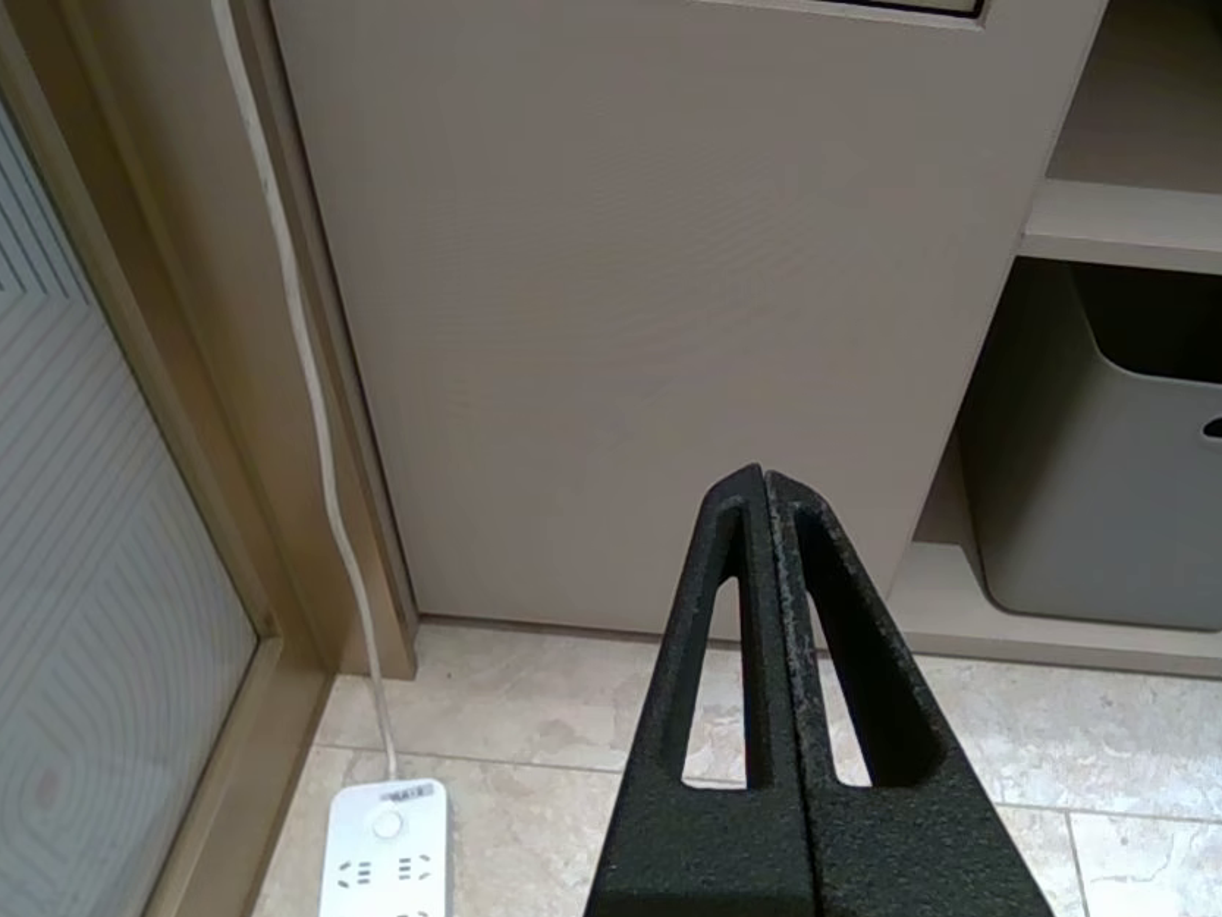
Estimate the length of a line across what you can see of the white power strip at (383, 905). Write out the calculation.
True size ≈ 9.9 cm
Opposite edges: (319, 904), (450, 908)
Apparent size = √((450 - 319)² + (908 - 904)²) = 131 px
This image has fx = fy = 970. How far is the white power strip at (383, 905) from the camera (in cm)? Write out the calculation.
Distance from the camera = focal length · true size / apparent size = 970 · 9.9 / 131 = 73.3 cm
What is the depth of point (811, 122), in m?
0.509
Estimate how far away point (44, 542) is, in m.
0.483
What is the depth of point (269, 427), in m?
0.645
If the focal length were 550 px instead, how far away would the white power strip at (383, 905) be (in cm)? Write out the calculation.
Distance from the camera = focal length · true size / apparent size = 550 · 9.9 / 131 = 41.6 cm
